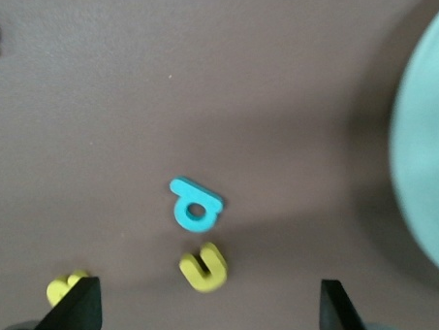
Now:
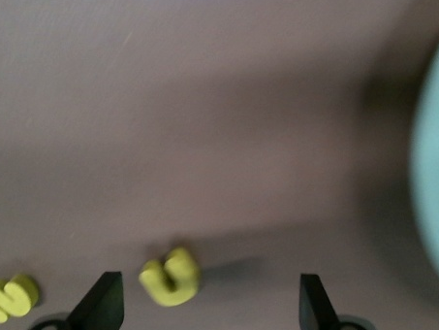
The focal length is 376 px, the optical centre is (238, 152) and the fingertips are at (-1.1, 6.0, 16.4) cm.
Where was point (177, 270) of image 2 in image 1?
[210, 258]
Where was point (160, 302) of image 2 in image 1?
[197, 287]
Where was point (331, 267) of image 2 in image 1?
[334, 255]
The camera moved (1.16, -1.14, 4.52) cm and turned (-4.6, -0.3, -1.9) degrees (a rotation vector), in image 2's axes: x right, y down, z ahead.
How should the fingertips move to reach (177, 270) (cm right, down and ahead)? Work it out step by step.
Same point in image 1: (210, 258)
Lens distortion: small
Corrected for the turn = (210, 258) rotated by (4.6, 0.3, 1.9) degrees = (210, 225)
Shift in y = 225 - 270 = -45 px
Pixels from centre = 225 - 152 = 73 px
Depth = (focal length * move down - pixels from centre * move ahead) / shift = (376 * (-1.14) - 73 * 4.52) / (-45) = (-428.64 - 329.96) / (-45) = -758.6 / (-45) = 16.9 cm
Right of the camera = (x - centre x) * depth / focal length = (177 - 238) * 16.9 / 376 = -2.7 cm
Down from the camera = (y - centre y) * depth / focal length = (270 - 152) * 16.9 / 376 = 5.3 cm
Offset = (right, down, depth) - fingertips = (-2.7, 5.3, 16.9) - (-1.1, 6.0, 16.4) = (-1.6, -0.7, 0.5) cm
Between the fingers? maybe
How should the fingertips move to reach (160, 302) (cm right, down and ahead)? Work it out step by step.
Same point in image 1: (197, 287)
Lens distortion: small
Corrected for the turn = (197, 287) rotated by (4.6, 0.3, 1.9) degrees = (196, 252)
Shift in y = 252 - 302 = -50 px
Pixels from centre = 252 - 152 = 100 px
Depth = (focal length * move down - pixels from centre * move ahead) / shift = (376 * (-1.14) - 100 * 4.52) / (-50) = (-428.64 - 452) / (-50) = -880.64 / (-50) = 17.6 cm
Right of the camera = (x - centre x) * depth / focal length = (160 - 238) * 17.6 / 376 = -3.7 cm
Down from the camera = (y - centre y) * depth / focal length = (302 - 152) * 17.6 / 376 = 7.0 cm
Offset = (right, down, depth) - fingertips = (-3.7, 7.0, 17.6) - (-1.1, 6.0, 16.4) = (-2.6, 1.0, 1.2) cm
Between the fingers? maybe
